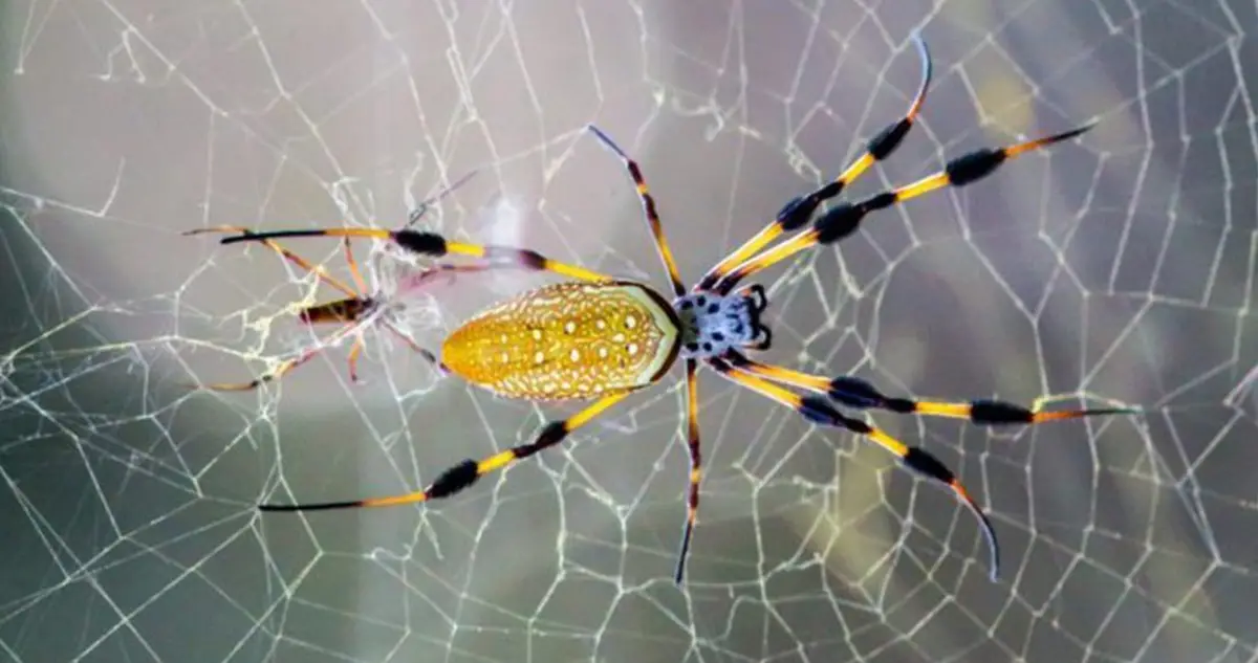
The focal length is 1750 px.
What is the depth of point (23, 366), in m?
0.212
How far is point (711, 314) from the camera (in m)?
0.195
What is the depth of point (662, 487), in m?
0.241
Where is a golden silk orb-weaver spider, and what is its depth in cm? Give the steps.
Position in the image: (687, 329)
Edges: (265, 505), (1133, 411)
Apparent span = sqrt((1133 - 265)**2 + (505 - 411)**2) = 873 px
Physical span ~ 9.3 cm
Depth = focal length * physical span / apparent span = 1750 * 9.3 / 873 = 18.6 cm
